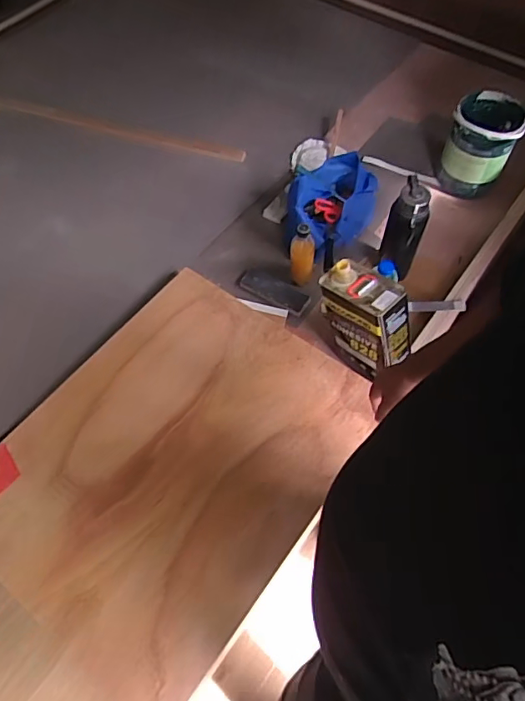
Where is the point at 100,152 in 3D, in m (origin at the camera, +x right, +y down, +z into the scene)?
(-0.498, -0.609, 1.597)

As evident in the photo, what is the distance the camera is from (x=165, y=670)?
0.86 m

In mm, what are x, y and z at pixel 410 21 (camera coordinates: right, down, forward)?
(462, -1028, 1599)

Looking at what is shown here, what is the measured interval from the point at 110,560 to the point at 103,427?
26.2 centimetres

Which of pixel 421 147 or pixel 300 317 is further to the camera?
pixel 421 147

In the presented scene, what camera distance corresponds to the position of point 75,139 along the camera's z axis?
160.0 cm

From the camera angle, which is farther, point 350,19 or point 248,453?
point 350,19

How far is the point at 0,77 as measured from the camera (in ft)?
5.57

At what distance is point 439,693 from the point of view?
24.0 centimetres

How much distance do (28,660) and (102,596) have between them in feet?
1.67

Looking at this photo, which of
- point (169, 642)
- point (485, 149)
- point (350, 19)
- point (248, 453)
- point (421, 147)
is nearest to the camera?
point (169, 642)

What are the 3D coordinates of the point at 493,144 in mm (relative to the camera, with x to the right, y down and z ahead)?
(546, -485, 1209)

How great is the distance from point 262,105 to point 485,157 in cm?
74.4

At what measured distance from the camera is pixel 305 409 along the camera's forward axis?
3.537 ft

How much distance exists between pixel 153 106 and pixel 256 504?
137.2 cm

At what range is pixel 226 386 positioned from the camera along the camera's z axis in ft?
3.58

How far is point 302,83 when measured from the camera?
63.42 inches

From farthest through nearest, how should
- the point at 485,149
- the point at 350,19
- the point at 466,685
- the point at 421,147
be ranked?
1. the point at 350,19
2. the point at 421,147
3. the point at 485,149
4. the point at 466,685

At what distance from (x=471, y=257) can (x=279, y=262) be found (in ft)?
1.59

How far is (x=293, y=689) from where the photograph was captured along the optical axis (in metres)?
0.75

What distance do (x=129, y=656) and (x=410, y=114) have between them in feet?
4.85

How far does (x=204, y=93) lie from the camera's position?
1.67 meters

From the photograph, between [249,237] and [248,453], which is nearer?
[248,453]
